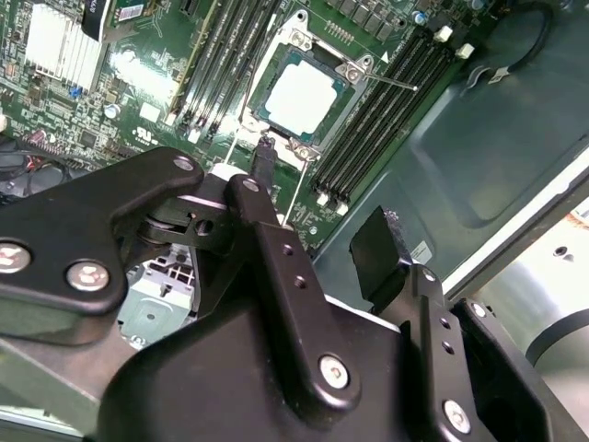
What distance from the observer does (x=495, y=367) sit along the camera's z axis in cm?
9.7

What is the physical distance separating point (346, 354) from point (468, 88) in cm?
25.0

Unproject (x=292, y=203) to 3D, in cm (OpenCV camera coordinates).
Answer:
(-0.1, -1.3, 32.7)

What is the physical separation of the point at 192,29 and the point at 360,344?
0.801 feet

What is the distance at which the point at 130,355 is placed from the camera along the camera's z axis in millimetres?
62

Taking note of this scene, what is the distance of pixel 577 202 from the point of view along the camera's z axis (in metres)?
0.153

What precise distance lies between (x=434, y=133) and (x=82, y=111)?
26.8 centimetres

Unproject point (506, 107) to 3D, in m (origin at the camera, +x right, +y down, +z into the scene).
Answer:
(0.126, -0.066, 0.213)

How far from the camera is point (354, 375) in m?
0.064

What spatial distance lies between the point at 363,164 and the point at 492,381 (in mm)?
228

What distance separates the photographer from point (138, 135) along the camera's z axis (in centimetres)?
29.0

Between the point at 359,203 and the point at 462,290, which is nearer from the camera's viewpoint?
the point at 462,290

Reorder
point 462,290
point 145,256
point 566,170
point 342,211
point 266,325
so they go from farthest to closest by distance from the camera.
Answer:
point 342,211, point 462,290, point 566,170, point 145,256, point 266,325

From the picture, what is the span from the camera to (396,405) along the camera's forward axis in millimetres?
72

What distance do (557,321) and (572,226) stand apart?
0.107m

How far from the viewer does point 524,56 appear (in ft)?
0.696

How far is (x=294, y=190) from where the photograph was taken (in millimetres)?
321

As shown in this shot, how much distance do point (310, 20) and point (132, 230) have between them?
21.7 centimetres

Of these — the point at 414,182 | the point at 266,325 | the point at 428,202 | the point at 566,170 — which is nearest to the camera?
the point at 266,325

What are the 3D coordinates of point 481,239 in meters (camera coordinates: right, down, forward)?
(0.091, 0.010, 0.176)

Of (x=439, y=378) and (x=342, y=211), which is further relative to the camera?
(x=342, y=211)

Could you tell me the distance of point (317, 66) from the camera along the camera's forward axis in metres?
0.260

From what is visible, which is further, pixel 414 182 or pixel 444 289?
pixel 414 182
